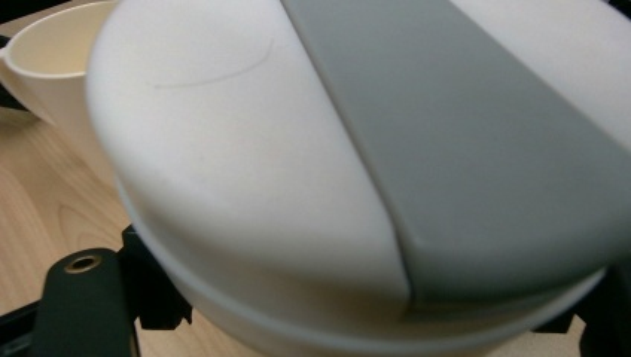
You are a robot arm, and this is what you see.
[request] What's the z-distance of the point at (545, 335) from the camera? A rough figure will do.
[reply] About 0.15 m
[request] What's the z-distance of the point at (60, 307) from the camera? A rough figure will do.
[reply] About 0.06 m
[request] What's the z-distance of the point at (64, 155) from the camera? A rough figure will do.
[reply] About 0.24 m
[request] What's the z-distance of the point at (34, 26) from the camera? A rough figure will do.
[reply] About 0.17 m
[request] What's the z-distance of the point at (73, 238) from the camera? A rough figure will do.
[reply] About 0.19 m
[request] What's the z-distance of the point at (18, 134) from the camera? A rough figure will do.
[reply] About 0.25 m
